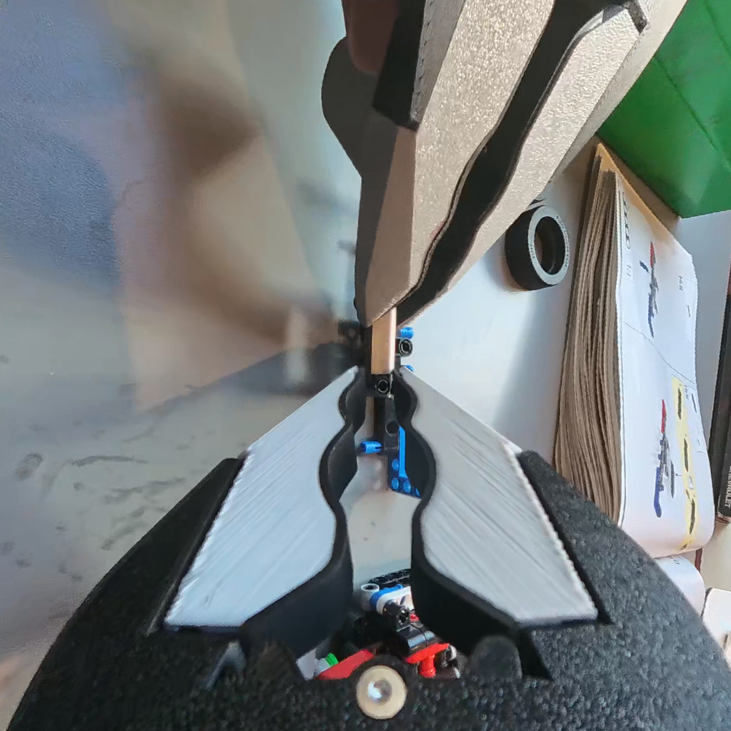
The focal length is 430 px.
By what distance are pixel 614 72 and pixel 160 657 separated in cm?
16.6

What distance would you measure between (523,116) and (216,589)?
130 mm

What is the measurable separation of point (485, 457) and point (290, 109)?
0.466ft

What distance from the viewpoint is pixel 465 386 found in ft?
0.70

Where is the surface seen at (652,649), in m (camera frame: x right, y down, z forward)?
(0.040, 0.040, 0.054)

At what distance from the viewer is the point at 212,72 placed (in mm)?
151

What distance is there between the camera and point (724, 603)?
1.468 feet

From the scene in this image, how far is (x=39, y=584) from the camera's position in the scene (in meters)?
0.11

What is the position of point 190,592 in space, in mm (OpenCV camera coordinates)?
(-27, 36, 64)

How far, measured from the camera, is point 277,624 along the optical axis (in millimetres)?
60

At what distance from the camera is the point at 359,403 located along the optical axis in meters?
0.12

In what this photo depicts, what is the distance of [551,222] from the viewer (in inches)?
9.68

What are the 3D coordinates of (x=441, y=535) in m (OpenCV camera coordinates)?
(0.014, 0.031, 0.073)

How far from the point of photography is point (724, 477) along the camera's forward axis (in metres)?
0.45

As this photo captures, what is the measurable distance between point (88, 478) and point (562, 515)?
0.399ft

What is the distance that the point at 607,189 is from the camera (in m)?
0.28
